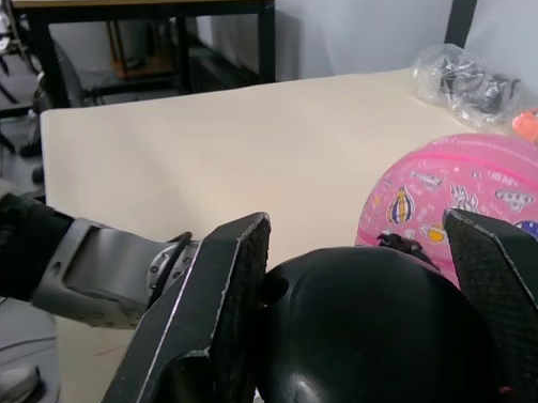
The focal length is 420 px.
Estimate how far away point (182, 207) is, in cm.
47.1
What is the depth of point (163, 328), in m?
0.060
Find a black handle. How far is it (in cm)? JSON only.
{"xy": [369, 363], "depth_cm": 6.4}
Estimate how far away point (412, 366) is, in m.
0.065
